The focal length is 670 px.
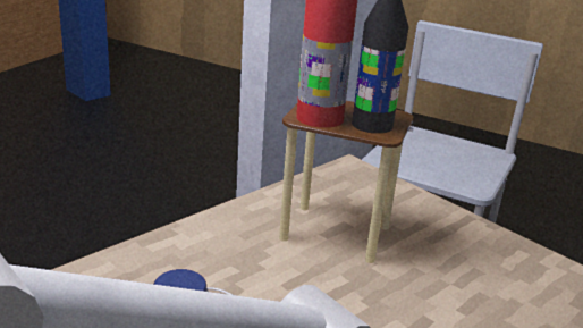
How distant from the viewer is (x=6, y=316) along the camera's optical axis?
381 millimetres

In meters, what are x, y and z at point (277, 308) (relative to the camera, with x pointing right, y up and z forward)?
(-0.013, -0.130, 0.603)

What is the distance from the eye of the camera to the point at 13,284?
37.8cm

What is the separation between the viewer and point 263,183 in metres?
2.212

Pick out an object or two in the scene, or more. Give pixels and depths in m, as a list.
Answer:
- bottle [382,55]: 1.147 m

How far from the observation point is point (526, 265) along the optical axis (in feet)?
4.364

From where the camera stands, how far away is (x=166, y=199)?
9.268 ft

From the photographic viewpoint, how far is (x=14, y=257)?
238.0 cm

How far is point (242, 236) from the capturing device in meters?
1.345

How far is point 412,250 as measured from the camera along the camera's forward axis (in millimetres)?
1347
